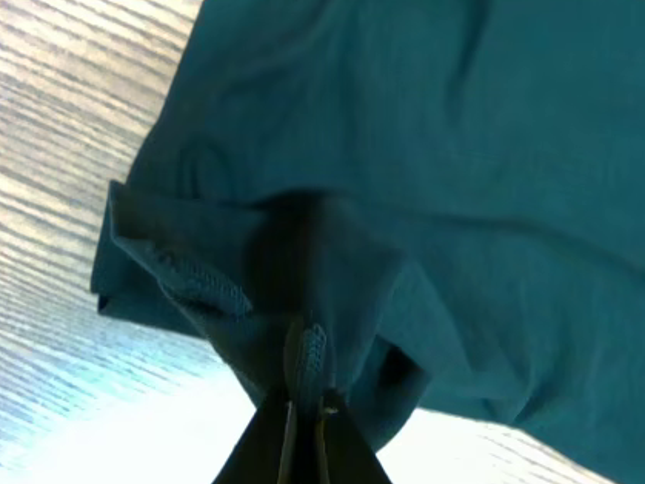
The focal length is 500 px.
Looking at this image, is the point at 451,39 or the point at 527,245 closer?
the point at 451,39

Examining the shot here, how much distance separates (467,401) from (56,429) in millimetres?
198

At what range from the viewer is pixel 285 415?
7.9 cm

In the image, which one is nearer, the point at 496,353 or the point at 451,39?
the point at 451,39

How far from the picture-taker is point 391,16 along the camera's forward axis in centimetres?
21.5

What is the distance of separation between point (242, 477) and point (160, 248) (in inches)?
6.13

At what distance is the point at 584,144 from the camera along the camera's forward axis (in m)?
0.23

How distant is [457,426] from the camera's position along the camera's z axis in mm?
256

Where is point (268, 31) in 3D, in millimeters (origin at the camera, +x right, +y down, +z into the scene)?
(-23, -90, 210)

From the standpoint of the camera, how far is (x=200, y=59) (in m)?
0.21

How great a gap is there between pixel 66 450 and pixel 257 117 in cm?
18.0

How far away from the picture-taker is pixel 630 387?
25.6cm

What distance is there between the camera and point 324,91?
216 mm

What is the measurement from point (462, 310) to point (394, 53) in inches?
4.73

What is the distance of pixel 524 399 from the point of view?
0.25 meters

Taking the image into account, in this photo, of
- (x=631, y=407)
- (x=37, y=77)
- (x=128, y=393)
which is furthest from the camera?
(x=631, y=407)

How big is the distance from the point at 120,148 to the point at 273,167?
6.8cm

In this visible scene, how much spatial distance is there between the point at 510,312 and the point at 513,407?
0.05 metres

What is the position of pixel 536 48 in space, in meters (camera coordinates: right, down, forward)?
(0.096, -0.087, 0.225)

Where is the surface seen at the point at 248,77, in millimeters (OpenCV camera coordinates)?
(-32, -70, 211)

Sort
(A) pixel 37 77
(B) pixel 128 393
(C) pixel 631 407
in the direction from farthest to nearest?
(C) pixel 631 407 → (B) pixel 128 393 → (A) pixel 37 77

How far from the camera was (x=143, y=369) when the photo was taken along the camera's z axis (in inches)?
9.16
